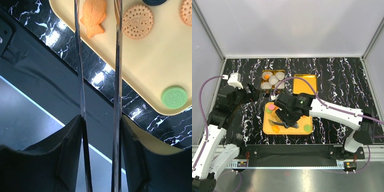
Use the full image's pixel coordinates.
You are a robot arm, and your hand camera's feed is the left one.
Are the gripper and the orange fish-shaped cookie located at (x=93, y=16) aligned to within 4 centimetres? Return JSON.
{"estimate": true}

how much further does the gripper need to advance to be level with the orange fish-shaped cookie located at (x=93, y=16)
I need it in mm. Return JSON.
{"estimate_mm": 163}

